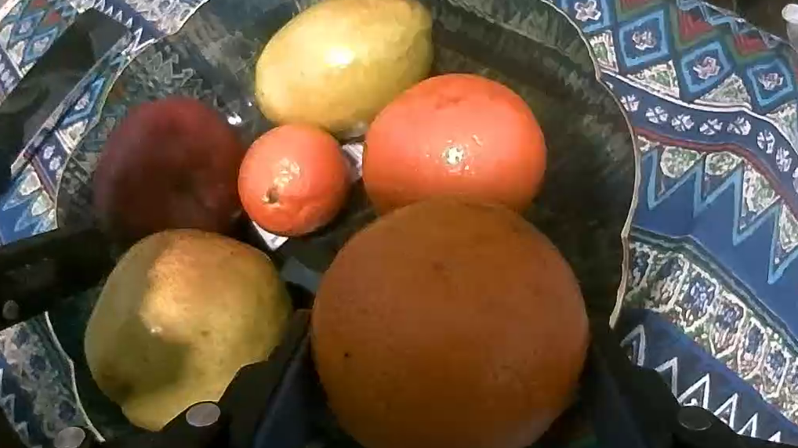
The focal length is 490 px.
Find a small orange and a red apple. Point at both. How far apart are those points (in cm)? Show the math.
Small orange: at (292, 176), depth ≈ 17.2 cm
Red apple: at (170, 162), depth ≈ 16.2 cm
Offset in the image plane ≈ 4.9 cm
Depth offset = 17.2 - 16.2 = 1.0 cm
Total distance = √(offset in the image plane² + depth offset²) = √(4.9² + 1.0²) = 5.0 cm
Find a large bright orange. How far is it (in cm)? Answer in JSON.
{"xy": [449, 317], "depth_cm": 8.3}
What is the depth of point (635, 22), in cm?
22.8
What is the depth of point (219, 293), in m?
0.141
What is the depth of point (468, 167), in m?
0.155
